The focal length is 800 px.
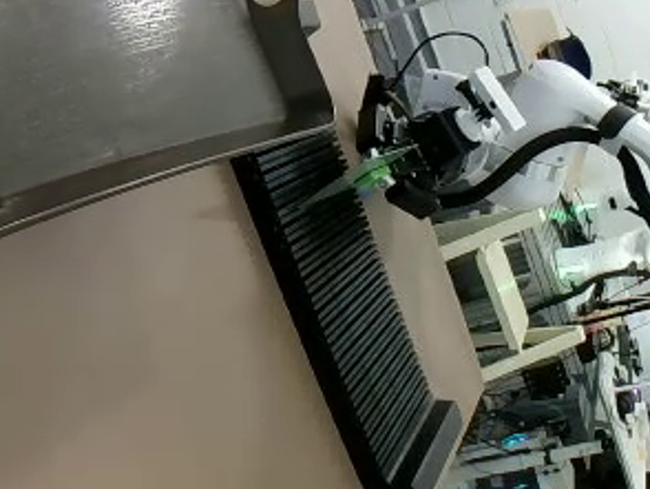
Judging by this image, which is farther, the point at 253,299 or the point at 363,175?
the point at 363,175

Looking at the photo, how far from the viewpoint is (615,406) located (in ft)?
8.211

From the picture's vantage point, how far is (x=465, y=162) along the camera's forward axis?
86.6cm

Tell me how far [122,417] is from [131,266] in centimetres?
10.4

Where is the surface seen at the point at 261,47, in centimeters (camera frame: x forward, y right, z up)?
(59.7, -5.0, 14.9)

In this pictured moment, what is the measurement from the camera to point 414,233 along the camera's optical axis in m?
1.010

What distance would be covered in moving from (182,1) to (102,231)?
16.3cm

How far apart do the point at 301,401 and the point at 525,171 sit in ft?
1.236

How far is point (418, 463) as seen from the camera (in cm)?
75.6

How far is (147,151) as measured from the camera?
0.462 m

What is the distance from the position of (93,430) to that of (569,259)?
88.17 inches

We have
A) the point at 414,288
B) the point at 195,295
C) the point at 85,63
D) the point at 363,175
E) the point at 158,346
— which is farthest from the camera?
the point at 414,288

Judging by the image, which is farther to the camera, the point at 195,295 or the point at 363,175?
the point at 363,175

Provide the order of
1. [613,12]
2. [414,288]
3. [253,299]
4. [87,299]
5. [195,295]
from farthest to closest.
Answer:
[613,12] → [414,288] → [253,299] → [195,295] → [87,299]

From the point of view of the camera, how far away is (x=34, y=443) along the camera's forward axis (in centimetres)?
40.6

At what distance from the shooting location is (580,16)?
13.176 ft

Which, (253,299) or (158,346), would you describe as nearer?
(158,346)

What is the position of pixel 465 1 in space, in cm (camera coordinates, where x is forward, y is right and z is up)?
(390.8, 67.9, 124.4)

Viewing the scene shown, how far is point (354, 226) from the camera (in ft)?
2.667

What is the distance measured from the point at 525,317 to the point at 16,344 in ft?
6.425

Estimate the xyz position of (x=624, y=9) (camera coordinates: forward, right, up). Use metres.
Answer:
(3.917, 1.535, 1.274)

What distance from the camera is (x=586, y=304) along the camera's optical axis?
2.580 m

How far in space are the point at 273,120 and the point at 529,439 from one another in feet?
8.288
